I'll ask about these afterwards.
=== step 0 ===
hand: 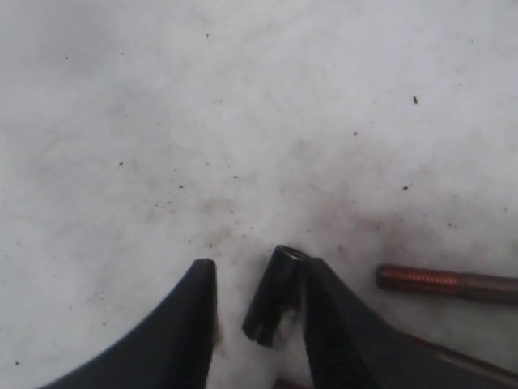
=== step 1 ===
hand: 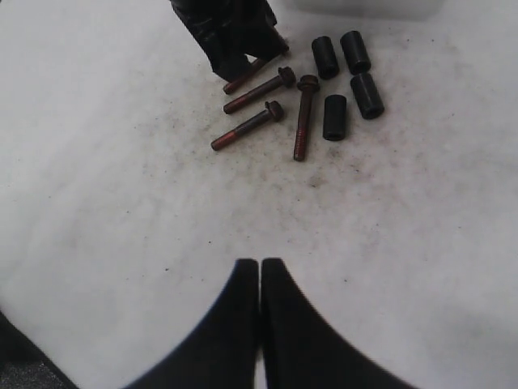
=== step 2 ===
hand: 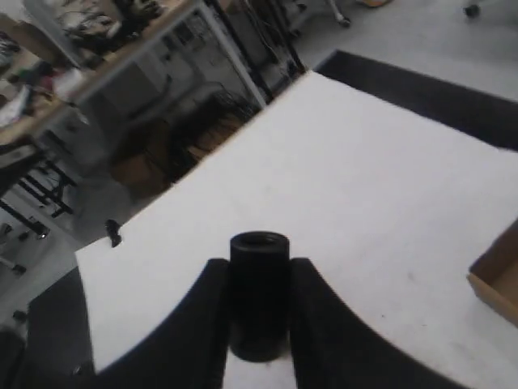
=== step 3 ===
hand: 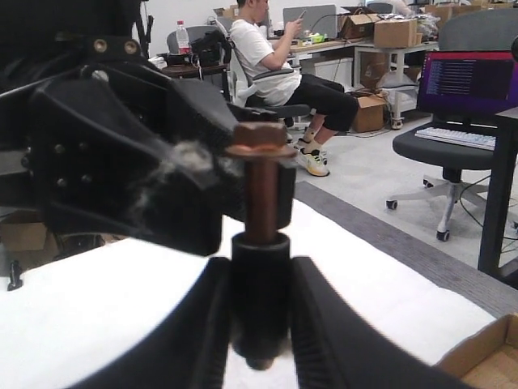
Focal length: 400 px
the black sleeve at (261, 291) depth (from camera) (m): 0.106
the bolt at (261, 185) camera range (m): 0.104
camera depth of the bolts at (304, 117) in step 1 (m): 0.333
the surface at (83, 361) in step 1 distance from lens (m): 0.357
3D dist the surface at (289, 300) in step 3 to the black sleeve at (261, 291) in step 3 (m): 0.010
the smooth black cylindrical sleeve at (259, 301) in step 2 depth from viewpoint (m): 0.107
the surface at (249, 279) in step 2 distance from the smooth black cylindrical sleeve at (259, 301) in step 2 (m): 0.006
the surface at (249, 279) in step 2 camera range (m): 0.106
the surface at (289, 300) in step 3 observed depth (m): 0.110
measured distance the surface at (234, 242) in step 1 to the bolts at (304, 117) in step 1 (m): 0.120
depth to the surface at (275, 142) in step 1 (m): 0.350
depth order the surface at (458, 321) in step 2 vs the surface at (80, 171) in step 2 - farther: surface at (80, 171) in step 2
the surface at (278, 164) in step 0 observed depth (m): 0.159
